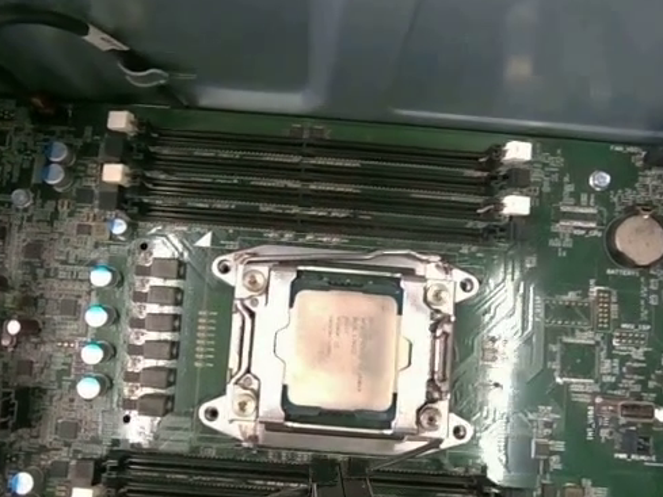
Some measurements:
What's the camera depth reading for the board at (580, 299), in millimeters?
214 mm
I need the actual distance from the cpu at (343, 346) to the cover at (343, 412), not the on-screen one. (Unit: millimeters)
25 mm
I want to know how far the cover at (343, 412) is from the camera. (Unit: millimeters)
196 mm
